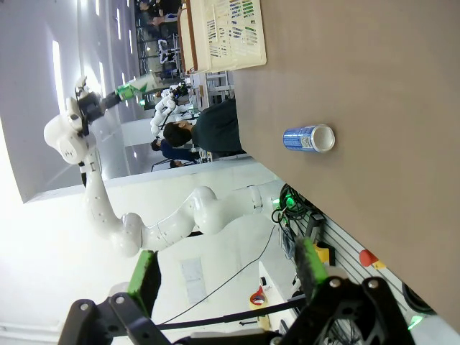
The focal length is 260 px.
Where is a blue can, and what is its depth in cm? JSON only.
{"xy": [310, 138], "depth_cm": 45.2}
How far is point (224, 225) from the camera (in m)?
0.95
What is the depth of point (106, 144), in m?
4.28
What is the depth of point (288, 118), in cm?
63.0
